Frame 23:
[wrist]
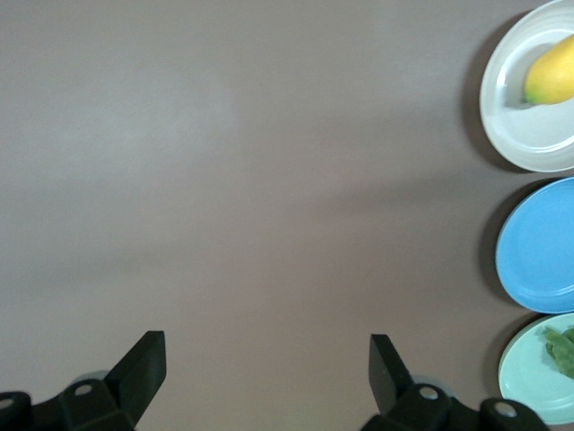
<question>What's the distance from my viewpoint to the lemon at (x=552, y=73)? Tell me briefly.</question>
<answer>Looks like 38.0 cm.</answer>
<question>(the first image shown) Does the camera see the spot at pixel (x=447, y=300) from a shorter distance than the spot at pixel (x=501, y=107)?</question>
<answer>No</answer>
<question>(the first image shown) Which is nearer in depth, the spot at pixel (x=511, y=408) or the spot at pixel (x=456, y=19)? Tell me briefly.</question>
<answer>The spot at pixel (x=511, y=408) sits closer.</answer>
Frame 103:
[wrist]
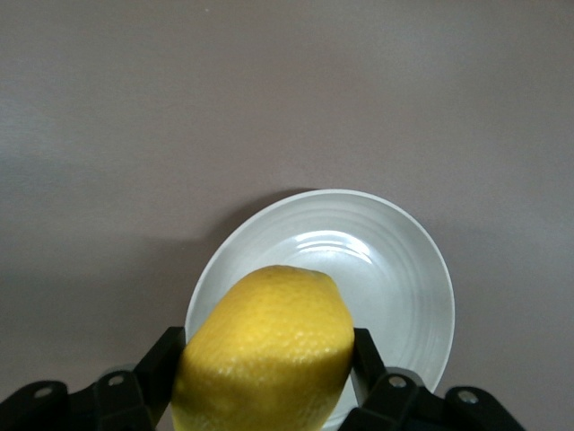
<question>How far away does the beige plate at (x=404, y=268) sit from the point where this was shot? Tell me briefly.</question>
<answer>Around 26.3 cm.</answer>
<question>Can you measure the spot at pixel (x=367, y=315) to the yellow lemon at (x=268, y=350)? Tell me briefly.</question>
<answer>It's about 16.5 cm.</answer>
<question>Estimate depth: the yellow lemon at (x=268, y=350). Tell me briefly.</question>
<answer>11.6 cm.</answer>
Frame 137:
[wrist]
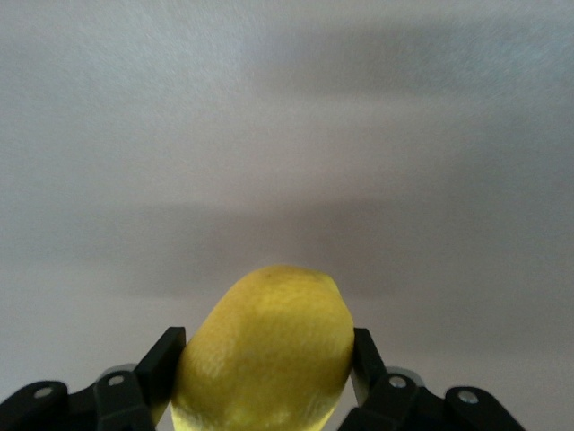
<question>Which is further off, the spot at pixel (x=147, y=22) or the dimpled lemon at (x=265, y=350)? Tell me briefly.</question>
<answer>The spot at pixel (x=147, y=22) is the farther one.</answer>
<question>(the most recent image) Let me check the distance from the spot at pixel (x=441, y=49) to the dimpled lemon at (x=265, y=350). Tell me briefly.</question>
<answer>roughly 17.7 cm</answer>
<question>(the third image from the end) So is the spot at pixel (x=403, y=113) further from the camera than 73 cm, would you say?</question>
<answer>No</answer>
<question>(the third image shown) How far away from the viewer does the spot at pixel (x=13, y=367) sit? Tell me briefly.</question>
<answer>I'd estimate 29.5 cm.</answer>
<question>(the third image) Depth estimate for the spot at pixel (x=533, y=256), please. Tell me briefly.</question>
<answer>Somewhere near 23.5 cm.</answer>
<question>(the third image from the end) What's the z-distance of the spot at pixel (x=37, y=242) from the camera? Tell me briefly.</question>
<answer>Depth: 47.5 cm.</answer>
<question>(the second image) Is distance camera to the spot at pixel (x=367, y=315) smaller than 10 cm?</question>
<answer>No</answer>
